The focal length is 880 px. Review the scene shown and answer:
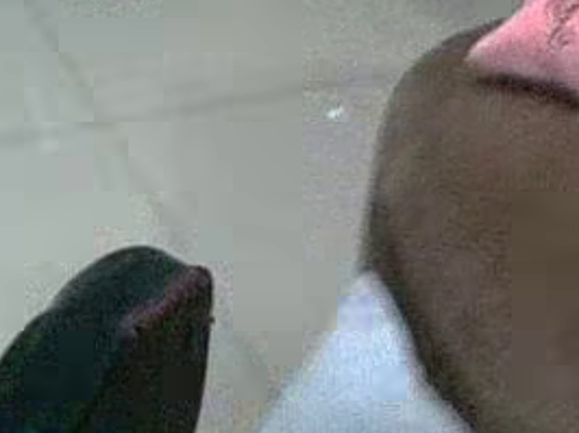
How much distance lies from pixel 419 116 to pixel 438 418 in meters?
0.258

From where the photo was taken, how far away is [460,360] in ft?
1.587

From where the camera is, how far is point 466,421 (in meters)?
0.467

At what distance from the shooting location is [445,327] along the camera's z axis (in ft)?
1.643

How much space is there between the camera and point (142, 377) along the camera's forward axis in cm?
8.0

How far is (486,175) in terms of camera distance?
56.2 cm

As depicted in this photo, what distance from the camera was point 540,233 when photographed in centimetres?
51.3

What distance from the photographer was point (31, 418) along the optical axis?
6.8cm

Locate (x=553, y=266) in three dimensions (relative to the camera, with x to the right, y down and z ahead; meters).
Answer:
(0.154, 0.029, 0.493)

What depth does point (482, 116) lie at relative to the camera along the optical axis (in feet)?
2.011

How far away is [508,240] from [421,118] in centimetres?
15.3

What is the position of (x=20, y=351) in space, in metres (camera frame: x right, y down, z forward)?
(-0.021, 0.011, 0.076)

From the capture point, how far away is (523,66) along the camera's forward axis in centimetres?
61.4

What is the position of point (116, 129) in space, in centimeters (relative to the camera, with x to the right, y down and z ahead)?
(-22.5, -11.6, 122.9)
